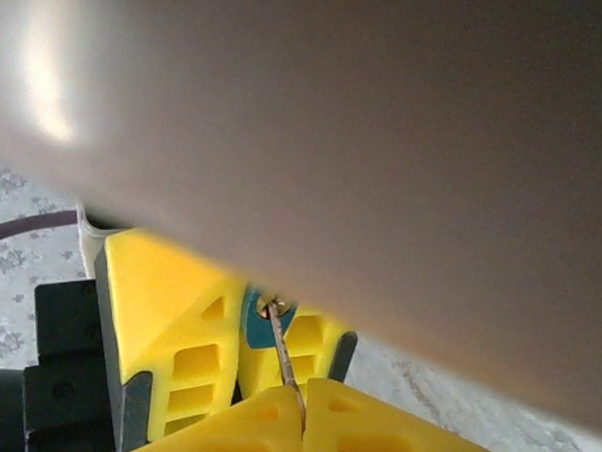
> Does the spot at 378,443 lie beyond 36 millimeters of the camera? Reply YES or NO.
YES
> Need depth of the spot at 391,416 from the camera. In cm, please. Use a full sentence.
In this image, the depth of the spot at 391,416 is roughly 7.7 centimeters.
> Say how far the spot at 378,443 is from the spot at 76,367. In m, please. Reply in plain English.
Straight-line distance, the spot at 378,443 to the spot at 76,367: 0.113 meters.
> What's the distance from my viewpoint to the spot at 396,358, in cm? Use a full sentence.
From the viewpoint of this photo, the spot at 396,358 is 41.1 centimeters away.
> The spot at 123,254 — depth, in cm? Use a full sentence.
The spot at 123,254 sits 11.3 centimeters from the camera.
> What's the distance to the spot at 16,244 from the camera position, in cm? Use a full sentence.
Relative to the camera, the spot at 16,244 sits at a depth of 72.6 centimeters.
